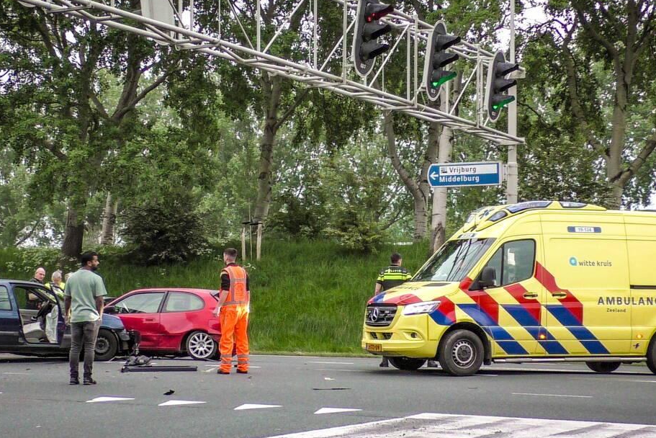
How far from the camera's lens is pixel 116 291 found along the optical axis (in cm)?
3219

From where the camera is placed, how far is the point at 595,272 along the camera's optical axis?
15.0 metres

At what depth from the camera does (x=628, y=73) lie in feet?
106

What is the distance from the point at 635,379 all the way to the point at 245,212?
52.0 m

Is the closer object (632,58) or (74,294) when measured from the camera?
(74,294)

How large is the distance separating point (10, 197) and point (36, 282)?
5477 cm

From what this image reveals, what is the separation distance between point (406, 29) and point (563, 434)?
12188 millimetres

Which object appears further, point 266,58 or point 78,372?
point 266,58

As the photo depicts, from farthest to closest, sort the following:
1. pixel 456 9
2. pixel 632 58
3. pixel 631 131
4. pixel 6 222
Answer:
pixel 6 222 > pixel 631 131 > pixel 632 58 > pixel 456 9

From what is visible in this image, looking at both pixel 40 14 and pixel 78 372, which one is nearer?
pixel 78 372

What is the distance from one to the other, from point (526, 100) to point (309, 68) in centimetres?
2383

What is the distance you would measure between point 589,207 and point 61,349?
914cm

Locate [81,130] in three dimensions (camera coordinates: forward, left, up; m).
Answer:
(31.24, 7.72, 2.77)

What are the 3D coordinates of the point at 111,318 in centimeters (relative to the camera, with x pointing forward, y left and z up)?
(1755, 382, -176)

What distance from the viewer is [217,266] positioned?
111ft

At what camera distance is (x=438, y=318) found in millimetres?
13825

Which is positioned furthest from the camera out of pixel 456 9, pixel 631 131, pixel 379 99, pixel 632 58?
pixel 631 131

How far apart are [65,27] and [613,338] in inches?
908

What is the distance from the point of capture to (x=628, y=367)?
18.5 meters

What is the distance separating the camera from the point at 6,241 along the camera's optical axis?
69291mm

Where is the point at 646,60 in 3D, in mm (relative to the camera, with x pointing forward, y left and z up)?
(35100, -11229, 5601)

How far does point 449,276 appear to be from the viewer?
14570 mm

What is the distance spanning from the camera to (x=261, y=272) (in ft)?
108
